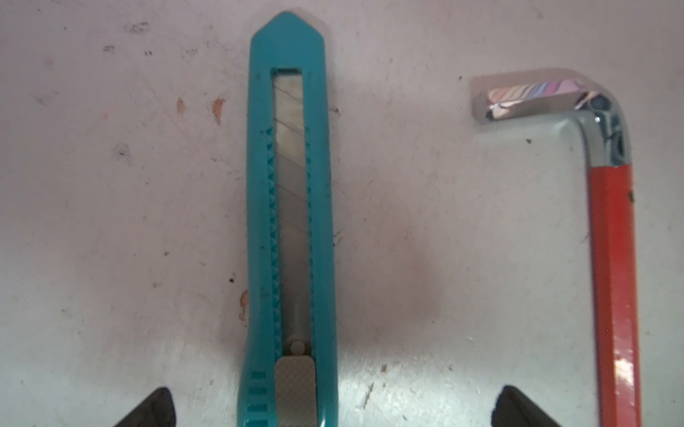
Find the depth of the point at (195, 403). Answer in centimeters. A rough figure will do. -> 12
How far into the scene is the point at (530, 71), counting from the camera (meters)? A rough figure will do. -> 0.12
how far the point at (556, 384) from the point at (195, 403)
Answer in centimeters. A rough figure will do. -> 14
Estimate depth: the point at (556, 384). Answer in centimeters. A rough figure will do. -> 13
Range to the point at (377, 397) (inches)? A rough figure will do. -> 5
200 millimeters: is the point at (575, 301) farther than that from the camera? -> No
